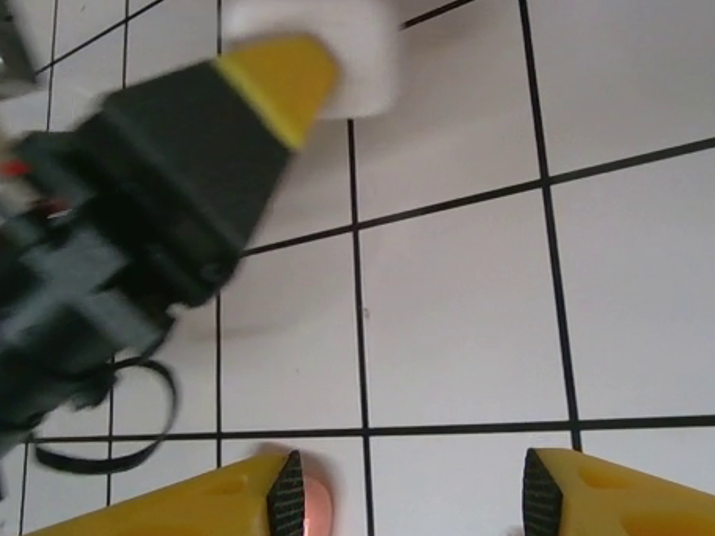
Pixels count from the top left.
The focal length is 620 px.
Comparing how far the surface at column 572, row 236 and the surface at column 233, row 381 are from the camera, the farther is the surface at column 233, row 381.
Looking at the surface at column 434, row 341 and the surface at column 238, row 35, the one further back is the surface at column 434, row 341.
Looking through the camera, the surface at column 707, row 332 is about 214mm away.
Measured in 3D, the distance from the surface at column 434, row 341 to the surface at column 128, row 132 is 160mm.
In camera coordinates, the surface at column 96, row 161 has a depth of 175mm.
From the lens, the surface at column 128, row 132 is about 175mm away.
